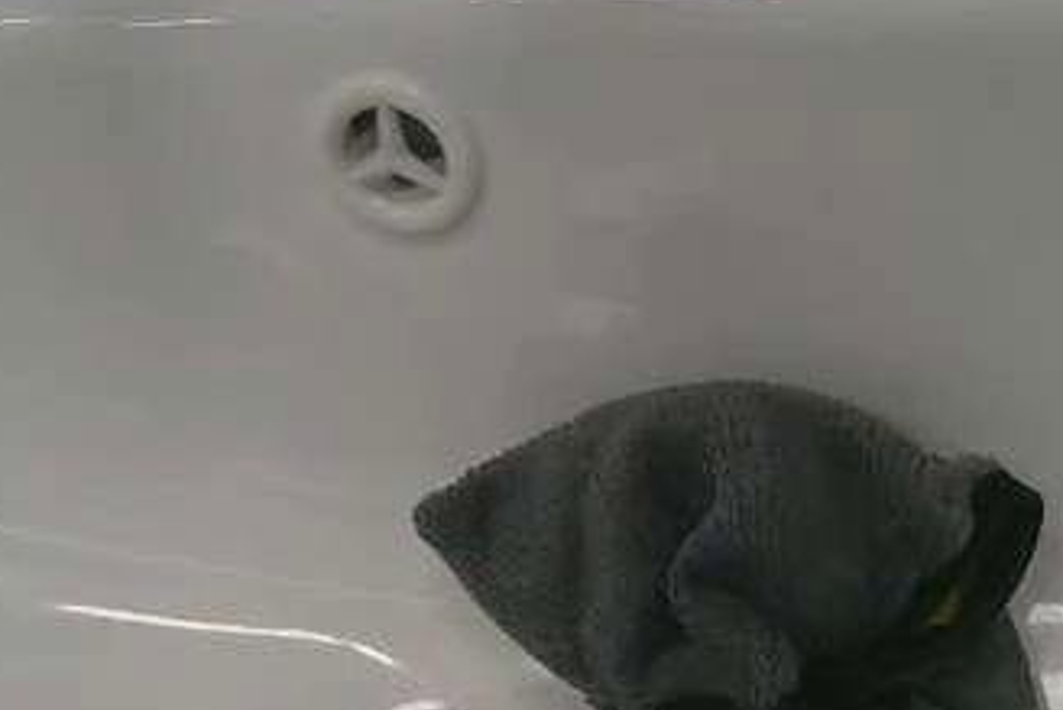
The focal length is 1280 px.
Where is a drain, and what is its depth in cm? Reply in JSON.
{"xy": [403, 160], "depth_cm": 20.5}
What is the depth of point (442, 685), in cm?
25.1
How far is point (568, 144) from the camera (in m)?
0.20
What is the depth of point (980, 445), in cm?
21.4
